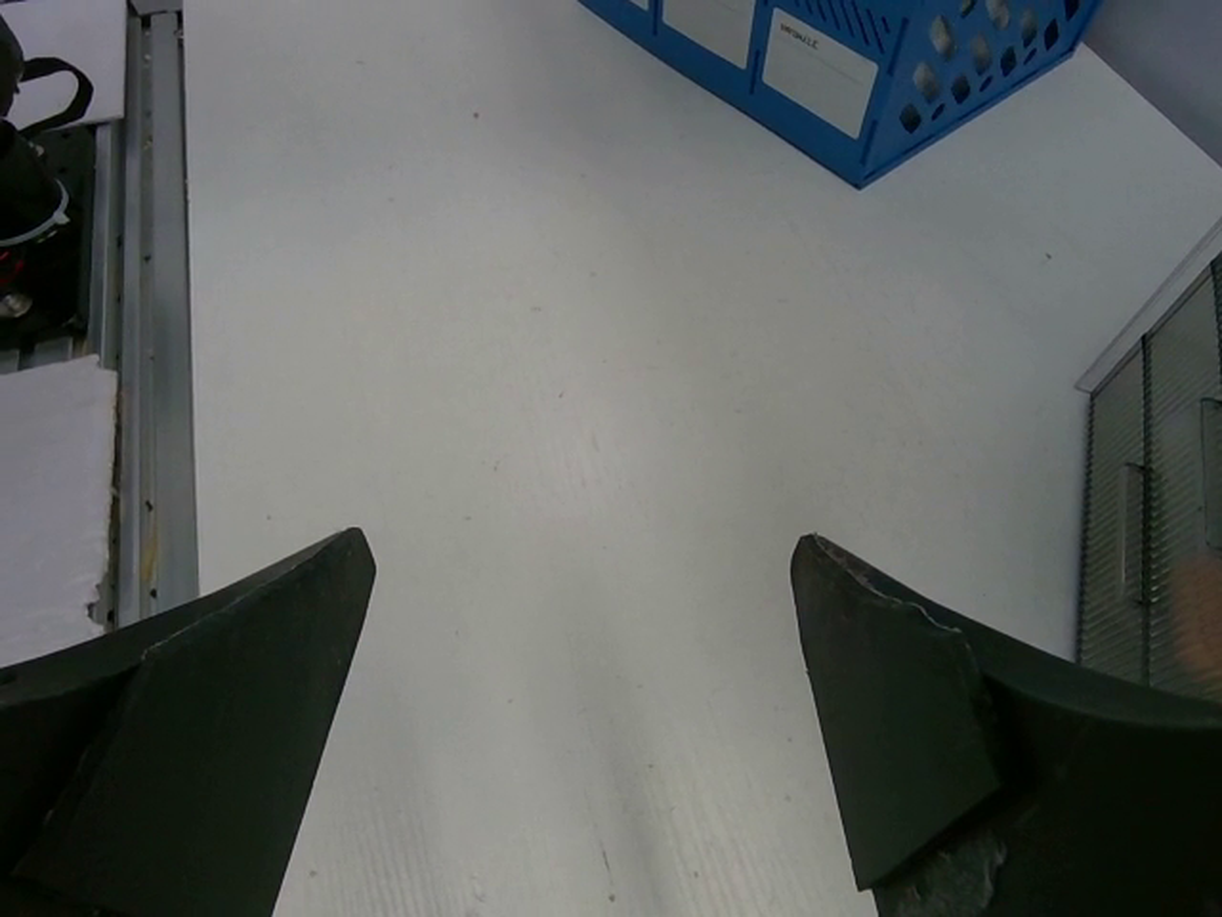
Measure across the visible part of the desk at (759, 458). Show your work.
Actual size ≈ 47.7 cm
Endpoints: (197, 458), (1079, 458)
Apparent size = 1079 − 197 = 882 px
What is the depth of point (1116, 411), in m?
0.380
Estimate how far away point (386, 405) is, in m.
0.419
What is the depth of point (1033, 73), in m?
0.563
